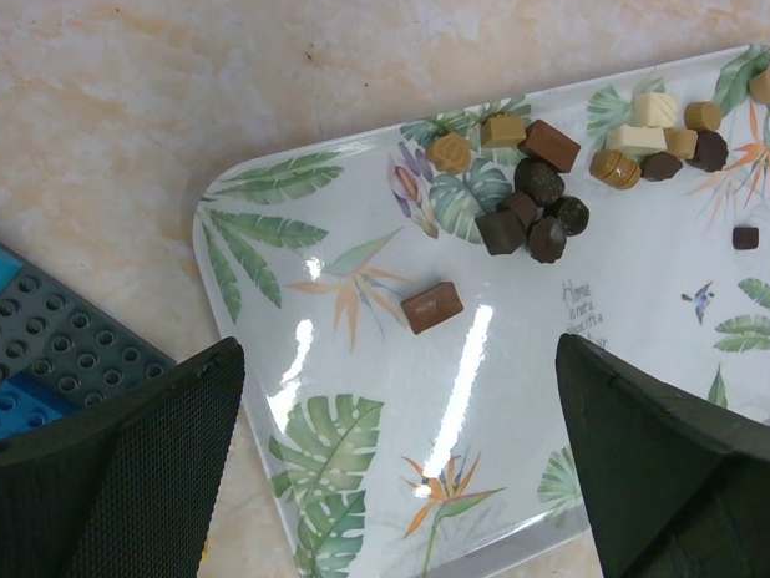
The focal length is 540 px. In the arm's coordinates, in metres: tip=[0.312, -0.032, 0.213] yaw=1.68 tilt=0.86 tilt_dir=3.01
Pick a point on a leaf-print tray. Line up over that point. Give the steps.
Leaf-print tray: pixel (411, 434)
Spot straight below the gripper: (314, 297)
Offset right in the image ~ 0.064 m
Offset up in the image ~ -0.092 m
Image right, in the arm's axes = (cos(yaw), sin(yaw)) = (cos(1.68), sin(1.68)) = (-0.109, 0.994)
Image up, in the arm's axes = (-sin(yaw), cos(yaw)) = (-0.994, -0.109)
Move = offset right * image right + offset up * image up = 0.064 * (-0.109, 0.994) + (-0.092) * (-0.994, -0.109) = (0.084, 0.074) m
Goal = tip + move = (0.312, -0.032) + (0.084, 0.074) = (0.396, 0.042) m
Distance to move = sqrt(0.084**2 + 0.074**2) = 0.112 m
Lined up before moving (within 0.02 m)? 0.112 >= 0.02, so no
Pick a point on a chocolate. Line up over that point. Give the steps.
Chocolate: pixel (436, 304)
Spot straight below the gripper: (314, 297)
Offset right in the image ~ 0.073 m
Offset up in the image ~ -0.004 m
Image right, in the arm's axes = (cos(yaw), sin(yaw)) = (cos(1.68), sin(1.68)) = (-0.109, 0.994)
Image up, in the arm's axes = (-sin(yaw), cos(yaw)) = (-0.994, -0.109)
Move = offset right * image right + offset up * image up = 0.073 * (-0.109, 0.994) + (-0.004) * (-0.994, -0.109) = (-0.004, 0.073) m
Goal = tip + move = (0.312, -0.032) + (-0.004, 0.073) = (0.308, 0.041) m
Distance to move = sqrt((-0.004)**2 + 0.073**2) = 0.073 m
Lined up before moving (within 0.02 m)? 0.073 >= 0.02, so no
